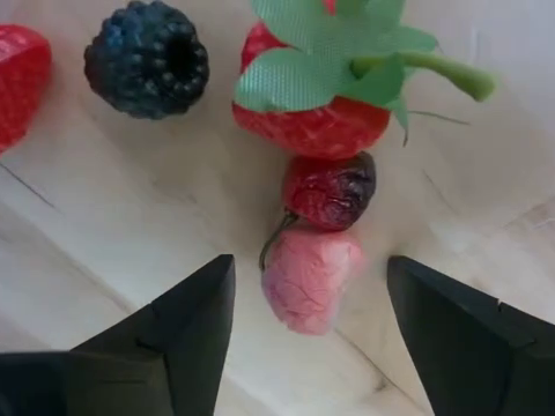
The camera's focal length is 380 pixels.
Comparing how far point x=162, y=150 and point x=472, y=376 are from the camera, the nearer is point x=472, y=376.
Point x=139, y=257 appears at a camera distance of 0.12 metres.
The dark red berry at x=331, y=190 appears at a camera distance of 0.09 metres.
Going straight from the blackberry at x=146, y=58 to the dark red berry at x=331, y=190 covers 0.05 metres.
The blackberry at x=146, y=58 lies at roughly 0.08 metres from the camera.
